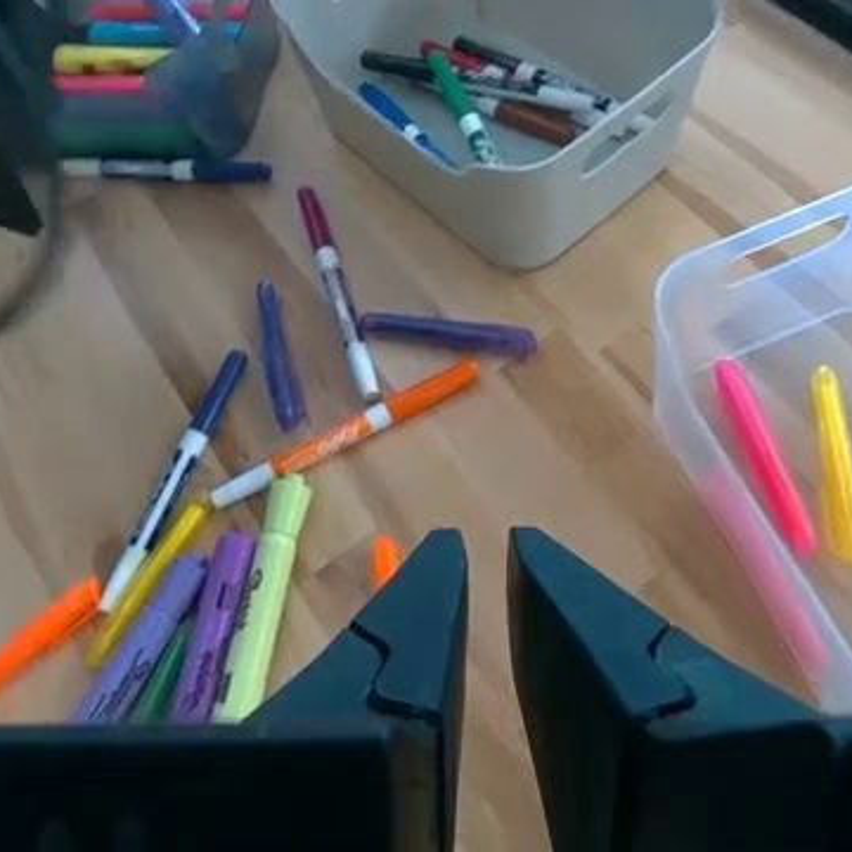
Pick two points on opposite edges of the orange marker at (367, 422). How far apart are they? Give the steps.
Physical size ≈ 13.7 cm
Edge pixels: (211, 501), (478, 368)
Size in the image = √((478 - 211)² + (501 - 368)²) = 298 px
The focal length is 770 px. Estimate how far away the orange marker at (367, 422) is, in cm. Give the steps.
Depth = focal length × physical size / size in the image = 770 × 13.7 / 298 = 35.4 cm
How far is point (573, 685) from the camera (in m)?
0.073
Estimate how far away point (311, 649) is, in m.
0.321
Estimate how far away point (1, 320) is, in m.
0.421
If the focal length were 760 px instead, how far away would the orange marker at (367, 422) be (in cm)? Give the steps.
Depth = focal length × physical size / size in the image = 760 × 13.7 / 298 = 34.9 cm
